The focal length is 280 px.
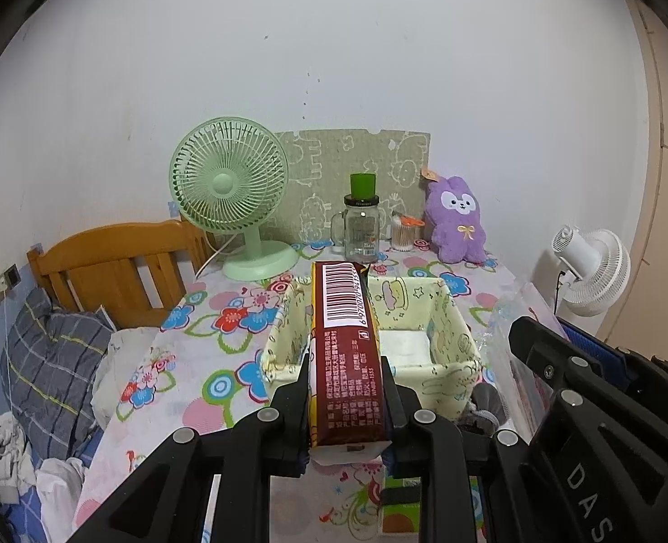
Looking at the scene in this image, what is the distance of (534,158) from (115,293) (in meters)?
1.390

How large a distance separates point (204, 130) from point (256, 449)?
1.539 ft

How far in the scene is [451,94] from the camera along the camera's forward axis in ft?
1.792

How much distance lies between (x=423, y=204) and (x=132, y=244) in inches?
32.55

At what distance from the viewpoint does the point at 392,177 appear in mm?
653

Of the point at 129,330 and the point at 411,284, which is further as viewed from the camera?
the point at 129,330

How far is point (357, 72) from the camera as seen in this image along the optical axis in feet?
1.733

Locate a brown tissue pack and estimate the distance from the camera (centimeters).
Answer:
(347, 336), 8.7 centimeters

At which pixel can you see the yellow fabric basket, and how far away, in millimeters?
[453,372], 211 millimeters

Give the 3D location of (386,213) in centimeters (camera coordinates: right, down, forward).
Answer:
(13.4, -14.9, 69.8)

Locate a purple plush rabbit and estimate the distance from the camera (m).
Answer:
[457,218], 0.577 m

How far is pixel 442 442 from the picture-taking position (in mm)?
61

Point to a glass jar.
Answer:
[361,232]

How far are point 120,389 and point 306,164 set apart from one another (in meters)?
0.644

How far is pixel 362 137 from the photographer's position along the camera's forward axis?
1.992 feet

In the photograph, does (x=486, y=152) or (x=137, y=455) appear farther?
(x=486, y=152)

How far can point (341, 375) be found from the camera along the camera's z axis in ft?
0.254

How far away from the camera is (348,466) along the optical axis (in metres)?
0.222

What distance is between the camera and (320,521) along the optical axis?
171 millimetres

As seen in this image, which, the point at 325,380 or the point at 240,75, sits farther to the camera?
the point at 240,75

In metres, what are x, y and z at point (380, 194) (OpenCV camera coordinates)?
(0.116, -0.194, 0.675)

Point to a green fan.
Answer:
(231, 191)
